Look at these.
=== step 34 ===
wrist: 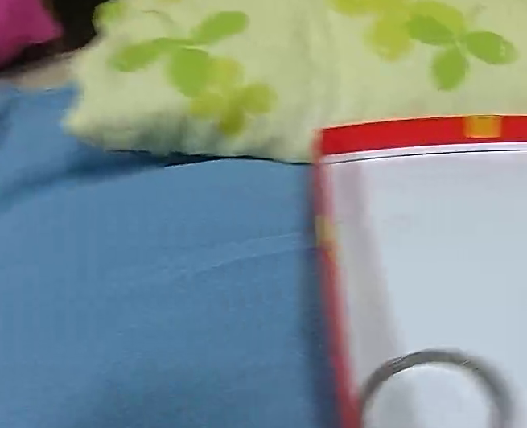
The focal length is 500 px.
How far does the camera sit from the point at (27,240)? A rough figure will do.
38 centimeters.
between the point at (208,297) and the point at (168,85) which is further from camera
The point at (168,85).
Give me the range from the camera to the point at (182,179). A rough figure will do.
40 centimeters.
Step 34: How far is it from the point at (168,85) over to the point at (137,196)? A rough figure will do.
9 centimeters.
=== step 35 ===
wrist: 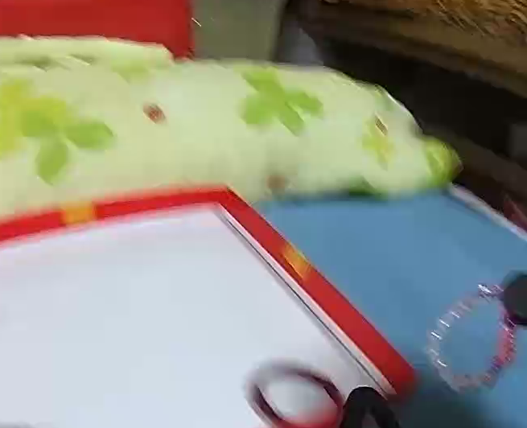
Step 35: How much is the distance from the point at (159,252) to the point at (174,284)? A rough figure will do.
4 centimeters.
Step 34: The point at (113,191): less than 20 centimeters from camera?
No.
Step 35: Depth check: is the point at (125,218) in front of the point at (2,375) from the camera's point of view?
No.
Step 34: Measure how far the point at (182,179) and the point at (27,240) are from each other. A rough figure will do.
14 centimeters.
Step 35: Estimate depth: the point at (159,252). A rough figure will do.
39 centimeters.
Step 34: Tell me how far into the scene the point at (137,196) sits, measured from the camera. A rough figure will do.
39 centimeters.
